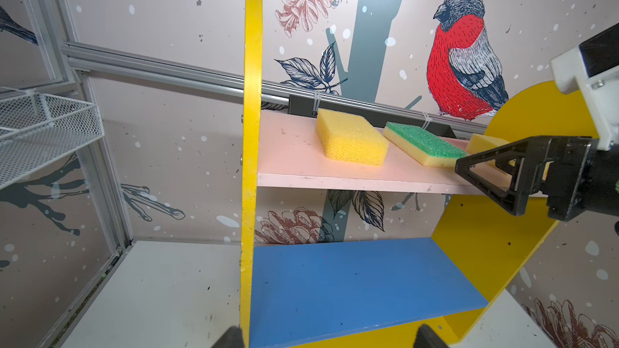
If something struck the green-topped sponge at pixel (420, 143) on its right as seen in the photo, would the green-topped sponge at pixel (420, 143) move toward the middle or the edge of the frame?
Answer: the middle
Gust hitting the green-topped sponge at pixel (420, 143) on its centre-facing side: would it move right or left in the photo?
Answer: right
